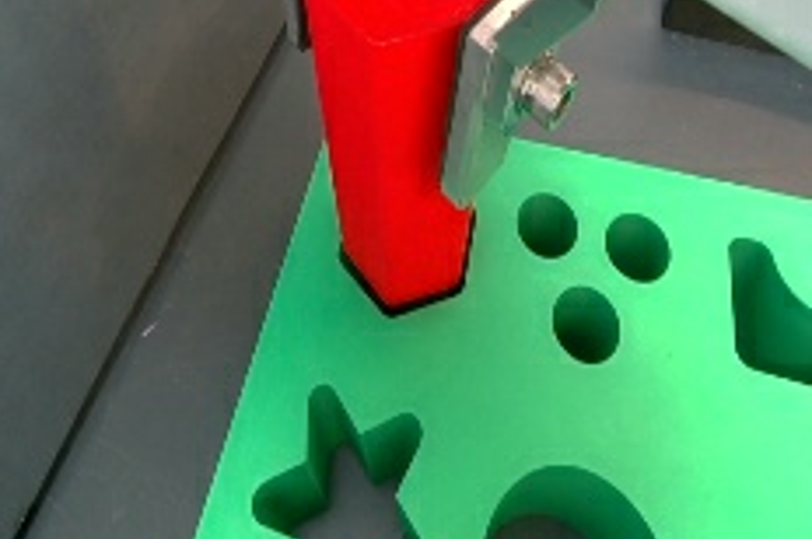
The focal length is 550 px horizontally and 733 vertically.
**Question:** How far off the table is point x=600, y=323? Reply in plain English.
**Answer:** Its height is 3.9 centimeters.

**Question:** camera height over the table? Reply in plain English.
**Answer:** It's 22.7 centimeters up.

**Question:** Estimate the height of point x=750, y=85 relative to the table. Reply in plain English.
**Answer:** It's 0.0 centimeters up.

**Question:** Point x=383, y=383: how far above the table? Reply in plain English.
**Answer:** It's 4.9 centimeters up.

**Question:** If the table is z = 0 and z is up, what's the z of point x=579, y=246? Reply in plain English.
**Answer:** It's 4.9 centimeters up.

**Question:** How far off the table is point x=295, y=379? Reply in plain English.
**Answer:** Its height is 4.9 centimeters.

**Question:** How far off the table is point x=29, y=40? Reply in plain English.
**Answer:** It's 7.7 centimeters up.

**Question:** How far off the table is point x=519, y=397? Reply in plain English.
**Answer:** It's 5.0 centimeters up.

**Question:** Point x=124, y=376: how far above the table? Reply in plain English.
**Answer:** Its height is 0.0 centimeters.

